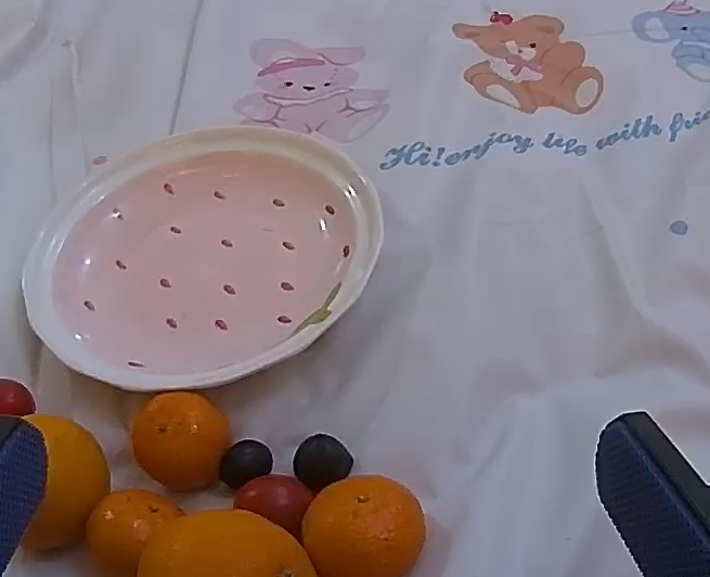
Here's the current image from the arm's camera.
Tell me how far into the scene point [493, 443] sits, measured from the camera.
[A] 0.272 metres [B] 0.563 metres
A
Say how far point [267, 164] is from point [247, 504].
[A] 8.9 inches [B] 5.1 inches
A
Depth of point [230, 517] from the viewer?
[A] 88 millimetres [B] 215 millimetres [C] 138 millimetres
B
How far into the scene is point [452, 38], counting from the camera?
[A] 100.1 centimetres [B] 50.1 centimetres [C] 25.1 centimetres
B
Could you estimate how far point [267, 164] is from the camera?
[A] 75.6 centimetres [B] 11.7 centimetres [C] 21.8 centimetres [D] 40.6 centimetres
D
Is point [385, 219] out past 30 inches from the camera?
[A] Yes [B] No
B
